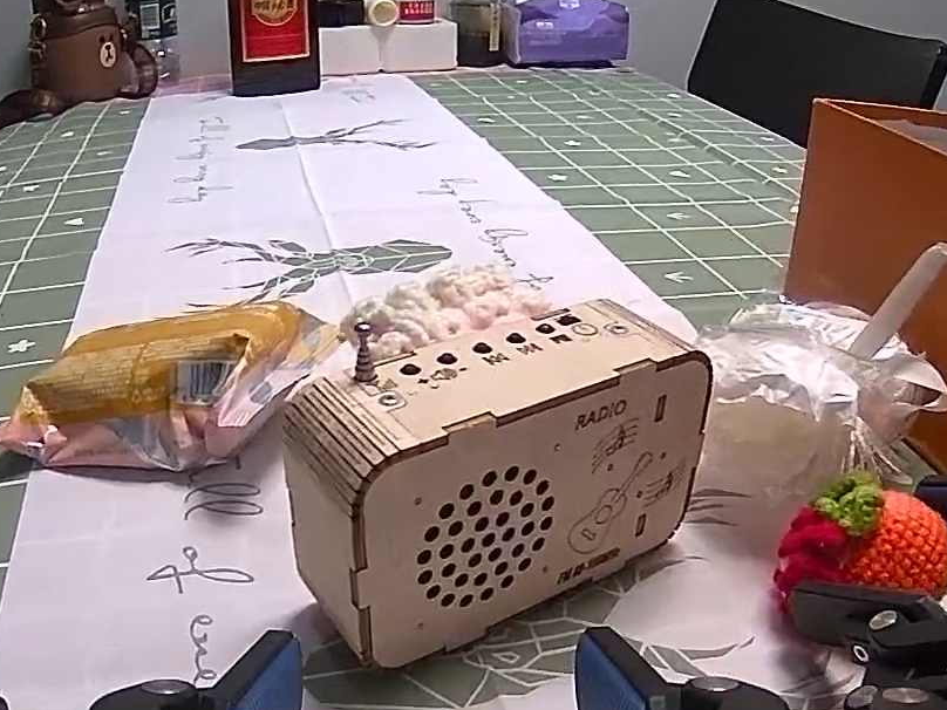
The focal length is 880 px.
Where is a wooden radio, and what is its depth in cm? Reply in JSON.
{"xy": [492, 478], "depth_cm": 21.2}
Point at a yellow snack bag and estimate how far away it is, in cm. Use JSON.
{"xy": [162, 386], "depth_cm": 29.6}
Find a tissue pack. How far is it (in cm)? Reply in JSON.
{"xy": [569, 21], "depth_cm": 99.4}
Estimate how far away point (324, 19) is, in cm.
95.0
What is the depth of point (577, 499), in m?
0.234
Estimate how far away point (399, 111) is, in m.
0.795
